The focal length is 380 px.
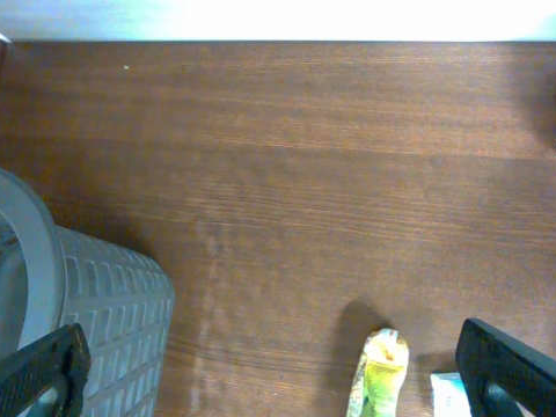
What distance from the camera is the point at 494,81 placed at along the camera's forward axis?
46.1cm

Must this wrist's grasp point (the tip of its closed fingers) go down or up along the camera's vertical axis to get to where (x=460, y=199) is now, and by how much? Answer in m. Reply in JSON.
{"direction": "up", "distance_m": 0.044}

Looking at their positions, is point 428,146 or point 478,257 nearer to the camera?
point 478,257

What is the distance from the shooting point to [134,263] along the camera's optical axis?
0.367m

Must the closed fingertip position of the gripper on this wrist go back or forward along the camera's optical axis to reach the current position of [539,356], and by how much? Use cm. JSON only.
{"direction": "back", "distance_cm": 2.2}

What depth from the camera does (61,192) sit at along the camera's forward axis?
515 mm

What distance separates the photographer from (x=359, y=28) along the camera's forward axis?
47.8cm

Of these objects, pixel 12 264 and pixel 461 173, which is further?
pixel 12 264

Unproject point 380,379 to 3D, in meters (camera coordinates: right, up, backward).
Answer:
(0.103, -0.172, -0.377)

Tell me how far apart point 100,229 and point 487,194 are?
48.6cm

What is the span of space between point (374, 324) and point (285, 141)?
0.247 meters

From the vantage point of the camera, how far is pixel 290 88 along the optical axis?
1.630 feet

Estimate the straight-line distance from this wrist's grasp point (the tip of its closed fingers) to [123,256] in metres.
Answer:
0.295

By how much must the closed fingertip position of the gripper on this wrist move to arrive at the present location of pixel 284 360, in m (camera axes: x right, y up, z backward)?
(0.009, -0.143, -0.340)

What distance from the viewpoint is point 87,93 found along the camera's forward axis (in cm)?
53.9

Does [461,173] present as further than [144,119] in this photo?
No

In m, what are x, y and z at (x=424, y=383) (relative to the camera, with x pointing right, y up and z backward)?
(0.161, -0.193, -0.410)

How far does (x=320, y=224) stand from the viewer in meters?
0.459

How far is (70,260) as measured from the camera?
242mm

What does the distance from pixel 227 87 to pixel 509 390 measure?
0.493 meters

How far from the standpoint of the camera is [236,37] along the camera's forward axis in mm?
519

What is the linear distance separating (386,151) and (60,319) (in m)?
0.386

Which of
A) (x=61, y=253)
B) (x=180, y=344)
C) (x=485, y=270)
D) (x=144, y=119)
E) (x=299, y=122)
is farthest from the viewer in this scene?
(x=144, y=119)

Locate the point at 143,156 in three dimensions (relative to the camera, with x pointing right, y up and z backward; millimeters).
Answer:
(-183, 70, -508)

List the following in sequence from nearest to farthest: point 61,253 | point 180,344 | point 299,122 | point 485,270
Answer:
point 61,253, point 485,270, point 180,344, point 299,122

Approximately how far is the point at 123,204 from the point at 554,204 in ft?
1.725

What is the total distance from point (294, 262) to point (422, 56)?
1.010 feet
